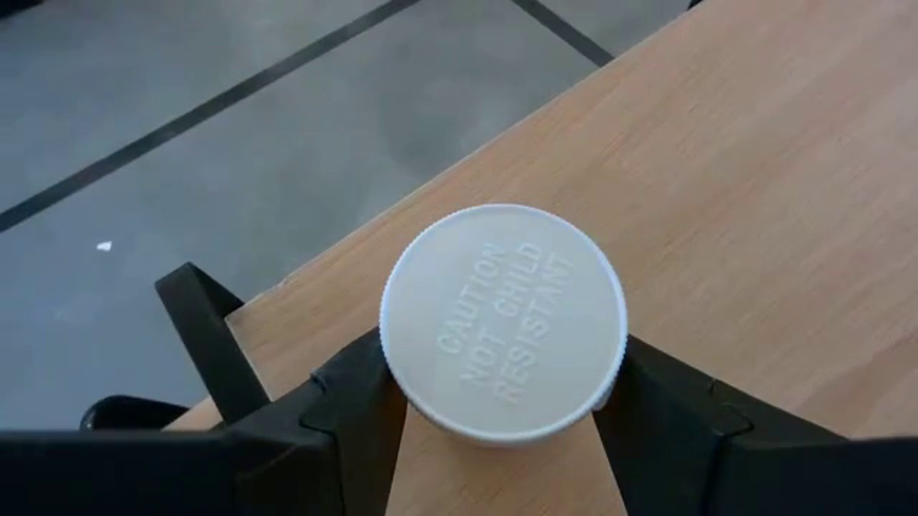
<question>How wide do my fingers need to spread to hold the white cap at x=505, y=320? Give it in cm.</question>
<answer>4.5</answer>
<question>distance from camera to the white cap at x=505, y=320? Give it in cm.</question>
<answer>8.8</answer>
